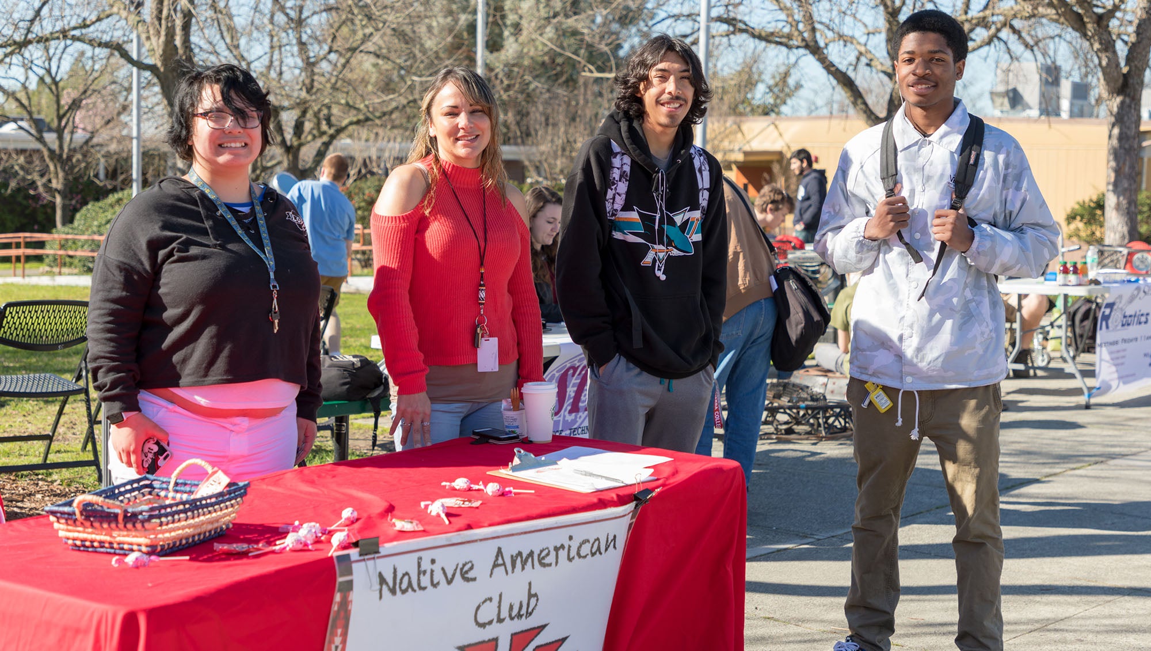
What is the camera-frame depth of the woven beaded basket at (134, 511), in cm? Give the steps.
Edge pixels: (65, 543), (248, 483)
True span across the line of sight ≈ 36.0 cm
Apparent span = sqrt((248 - 65)^2 + (543 - 483)^2) = 193 px
Focal length ≈ 1070 px
Distance = focal length * true span / apparent span = 1070 * 36.0 / 193 = 199.6 cm
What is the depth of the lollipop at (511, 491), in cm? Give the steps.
Edge pixels: (483, 490), (533, 490)
True span across the line of sight ≈ 11.8 cm
Apparent span = 533 - 483 = 50 px
Distance = focal length * true span / apparent span = 1070 * 11.8 / 50 = 252.5 cm
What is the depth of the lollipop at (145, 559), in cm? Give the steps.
Edge pixels: (111, 559), (188, 559)
True span across the line of sight ≈ 13.8 cm
Apparent span = 188 - 111 = 77 px
Distance = focal length * true span / apparent span = 1070 * 13.8 / 77 = 191.8 cm
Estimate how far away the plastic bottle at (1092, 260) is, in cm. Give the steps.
Edge pixels: (1092, 245), (1091, 280)
True span across the line of sight ≈ 33.7 cm
Apparent span = sqrt((1092 - 1091)^2 + (280 - 245)^2) = 35 px
Distance = focal length * true span / apparent span = 1070 * 33.7 / 35 = 1030.3 cm
